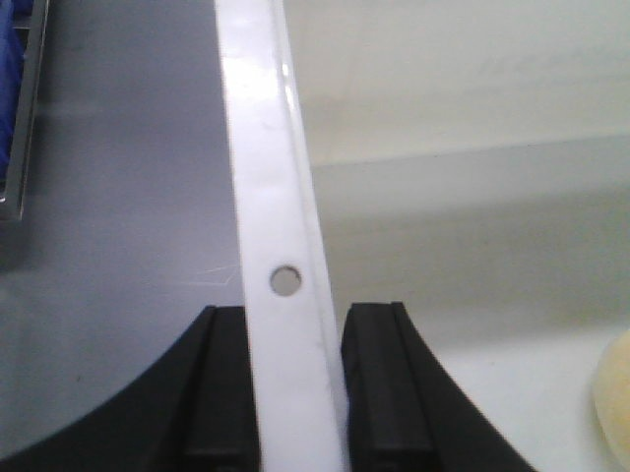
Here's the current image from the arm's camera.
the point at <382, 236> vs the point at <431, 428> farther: The point at <382, 236>
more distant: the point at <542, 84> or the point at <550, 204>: The point at <550, 204>
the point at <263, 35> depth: 11.9cm
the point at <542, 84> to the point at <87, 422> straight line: 30.2cm
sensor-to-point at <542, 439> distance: 27.6cm
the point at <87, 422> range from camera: 7.0cm
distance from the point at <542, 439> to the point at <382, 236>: 14.7cm
